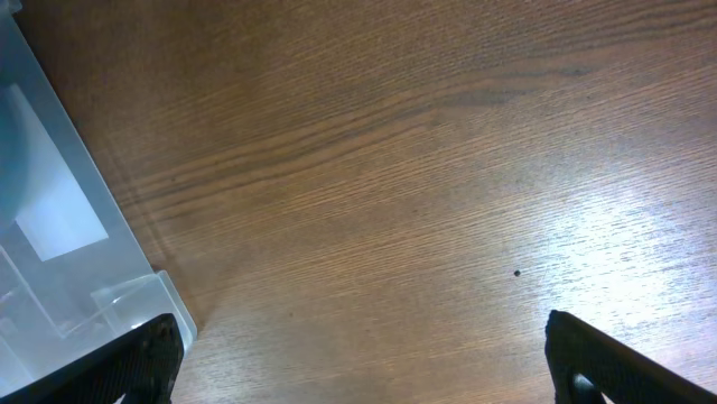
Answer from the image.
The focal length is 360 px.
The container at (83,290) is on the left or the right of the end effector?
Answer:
left
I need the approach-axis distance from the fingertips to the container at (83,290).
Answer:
17.3cm
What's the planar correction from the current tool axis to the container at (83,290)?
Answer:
23.2cm left and 12.5cm down
